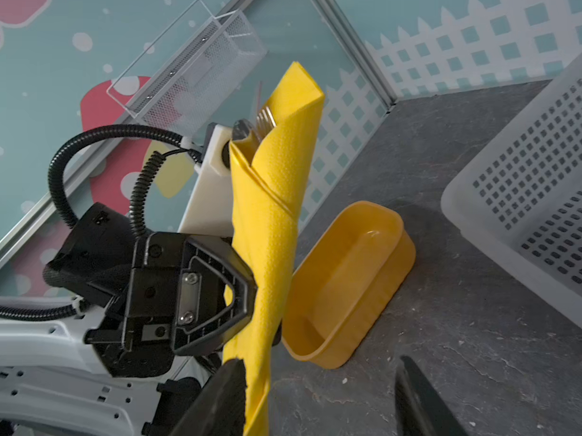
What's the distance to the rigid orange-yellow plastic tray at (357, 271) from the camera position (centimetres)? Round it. 55 centimetres, roughly.
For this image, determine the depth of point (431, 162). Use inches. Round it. Approximately 23 inches.
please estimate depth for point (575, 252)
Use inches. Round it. Roughly 12 inches from the viewpoint.
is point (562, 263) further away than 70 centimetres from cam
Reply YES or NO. NO
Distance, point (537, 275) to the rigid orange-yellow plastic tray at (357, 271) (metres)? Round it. Looks like 0.32 metres.
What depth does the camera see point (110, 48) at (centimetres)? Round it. 63 centimetres.
